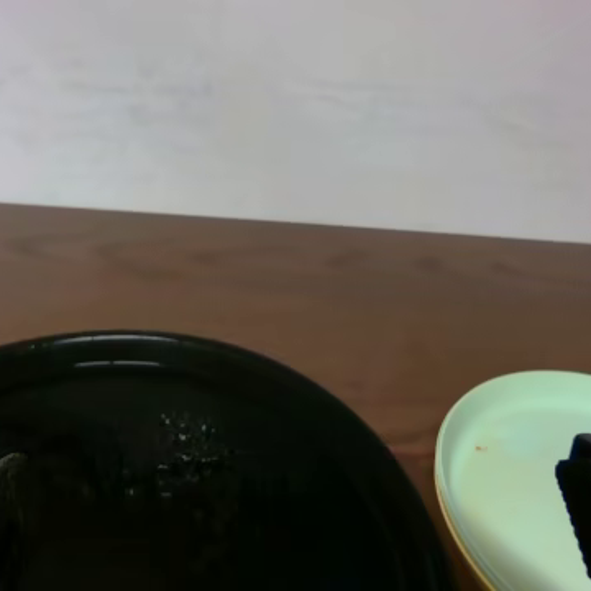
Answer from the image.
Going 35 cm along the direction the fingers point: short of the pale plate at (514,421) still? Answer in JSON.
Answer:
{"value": false}
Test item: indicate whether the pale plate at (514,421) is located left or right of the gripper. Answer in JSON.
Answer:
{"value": "right"}
